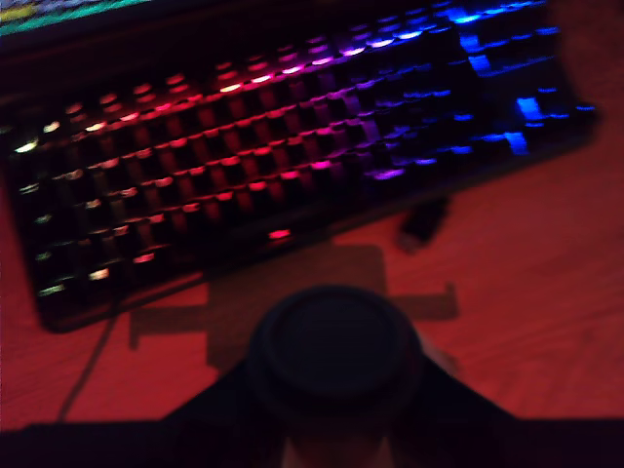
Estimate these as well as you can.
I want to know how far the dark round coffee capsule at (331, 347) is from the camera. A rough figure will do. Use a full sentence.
The dark round coffee capsule at (331, 347) has a depth from the camera of 7 centimeters.

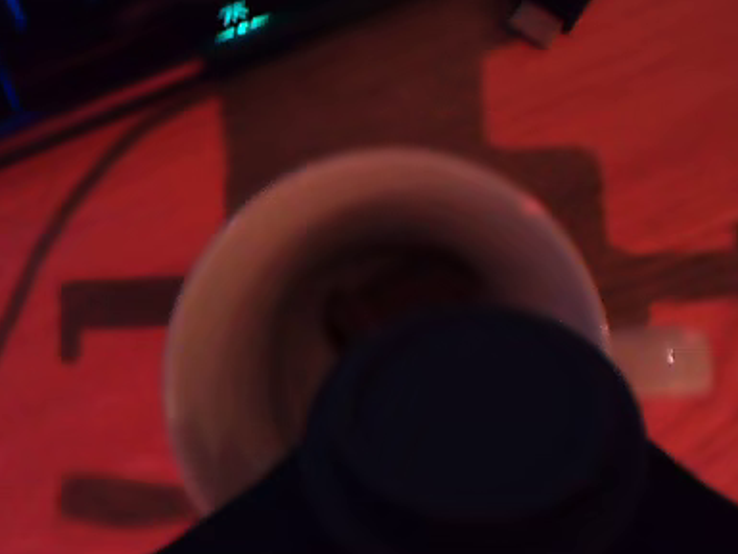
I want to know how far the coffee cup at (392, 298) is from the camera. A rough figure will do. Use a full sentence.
The coffee cup at (392, 298) has a depth from the camera of 21 centimeters.

